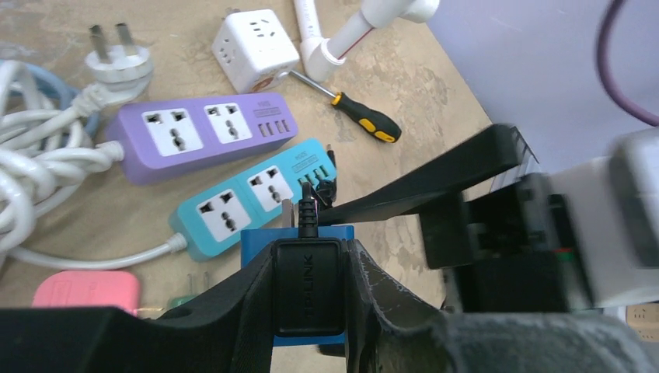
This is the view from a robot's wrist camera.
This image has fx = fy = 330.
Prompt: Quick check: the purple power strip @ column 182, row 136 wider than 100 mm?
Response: No

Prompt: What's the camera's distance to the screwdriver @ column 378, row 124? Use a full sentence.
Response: The range from the camera to the screwdriver @ column 378, row 124 is 42.1 cm.

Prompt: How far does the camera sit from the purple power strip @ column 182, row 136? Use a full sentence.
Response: Along the camera's viewing axis, the purple power strip @ column 182, row 136 is 24.1 cm out.

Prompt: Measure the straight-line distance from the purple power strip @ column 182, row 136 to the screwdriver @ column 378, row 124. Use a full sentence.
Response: The direct distance between the purple power strip @ column 182, row 136 and the screwdriver @ column 378, row 124 works out to 24.9 cm.

